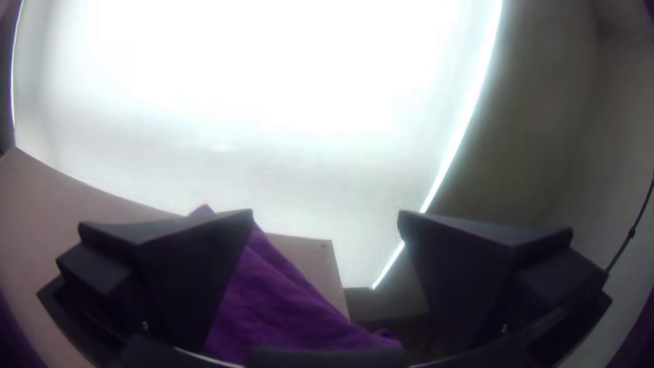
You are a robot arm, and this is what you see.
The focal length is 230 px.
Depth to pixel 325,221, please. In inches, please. 24.4 inches.
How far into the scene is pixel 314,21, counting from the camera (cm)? 41.6 centimeters.
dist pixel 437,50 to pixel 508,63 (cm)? Estimated: 20.8 centimeters.
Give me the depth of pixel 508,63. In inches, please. Pixel 508,63 sits about 17.0 inches away.
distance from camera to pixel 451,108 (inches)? I'd estimate 21.2 inches.
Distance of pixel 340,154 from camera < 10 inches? No.
